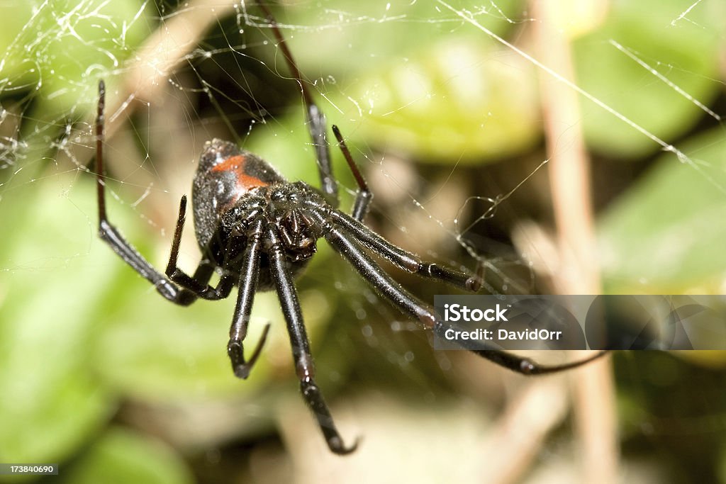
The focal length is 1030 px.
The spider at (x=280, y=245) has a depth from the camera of 78 mm.
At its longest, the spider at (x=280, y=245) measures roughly 39 mm.
